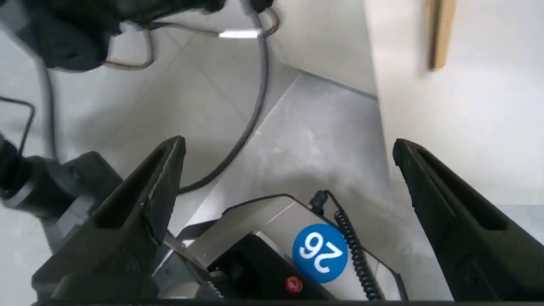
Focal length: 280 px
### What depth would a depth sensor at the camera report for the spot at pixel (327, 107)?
854 mm

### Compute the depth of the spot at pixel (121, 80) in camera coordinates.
575 mm

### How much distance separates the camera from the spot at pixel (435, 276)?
598 mm

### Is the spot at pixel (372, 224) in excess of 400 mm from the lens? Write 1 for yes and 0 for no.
1

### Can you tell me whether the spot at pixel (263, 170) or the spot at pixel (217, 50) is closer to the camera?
the spot at pixel (217, 50)

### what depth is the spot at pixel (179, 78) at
654 mm

